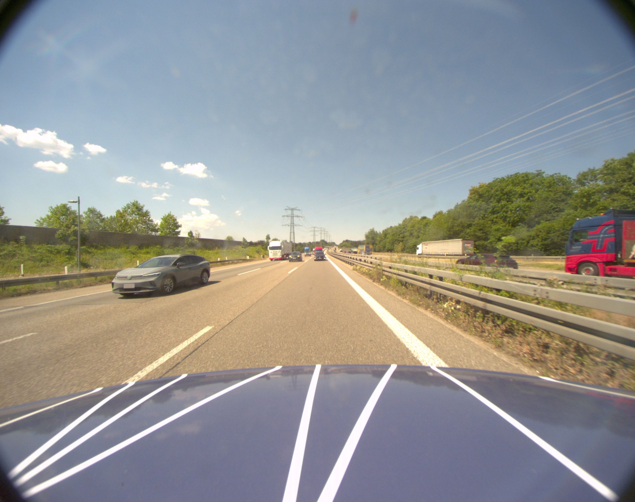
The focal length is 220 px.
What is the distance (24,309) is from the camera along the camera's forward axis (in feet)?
25.3

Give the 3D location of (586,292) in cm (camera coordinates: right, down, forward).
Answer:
(584, 86, 486)

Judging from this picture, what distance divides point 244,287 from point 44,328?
6.38 metres

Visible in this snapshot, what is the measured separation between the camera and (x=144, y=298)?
904 centimetres

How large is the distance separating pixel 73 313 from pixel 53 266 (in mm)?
28380

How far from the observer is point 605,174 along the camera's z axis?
34511mm

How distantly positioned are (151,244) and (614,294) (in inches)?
2007

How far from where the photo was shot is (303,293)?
8883 millimetres

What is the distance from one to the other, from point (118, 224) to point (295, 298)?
42.9 m

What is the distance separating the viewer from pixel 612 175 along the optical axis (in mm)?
33106

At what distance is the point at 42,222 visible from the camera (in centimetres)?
4471

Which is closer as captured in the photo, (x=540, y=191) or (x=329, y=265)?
(x=329, y=265)

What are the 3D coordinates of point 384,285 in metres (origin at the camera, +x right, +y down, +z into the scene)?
(2.80, 1.36, 9.41)

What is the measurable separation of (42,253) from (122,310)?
30.7 m

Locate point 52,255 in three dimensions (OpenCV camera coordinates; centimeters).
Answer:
(-3084, 25, 2586)

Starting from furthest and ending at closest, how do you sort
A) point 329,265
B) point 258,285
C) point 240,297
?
1. point 329,265
2. point 258,285
3. point 240,297

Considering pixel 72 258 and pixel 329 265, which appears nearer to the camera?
pixel 329 265

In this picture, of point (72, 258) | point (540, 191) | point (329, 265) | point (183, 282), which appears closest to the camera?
point (183, 282)

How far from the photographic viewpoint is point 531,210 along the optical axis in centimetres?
4258

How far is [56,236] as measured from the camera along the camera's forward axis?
27.9 meters

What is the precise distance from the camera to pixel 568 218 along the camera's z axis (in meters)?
36.1

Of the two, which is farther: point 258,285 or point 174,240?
point 174,240

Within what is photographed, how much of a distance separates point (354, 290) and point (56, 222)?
67.7 meters
